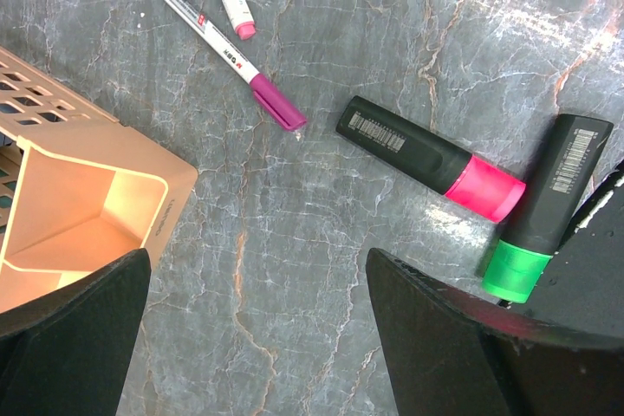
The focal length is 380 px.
the pink-capped highlighter at (x=278, y=106) fingertip range: 11.5 cm
the pink-ended marker at (x=239, y=21) left or right of hand: Left
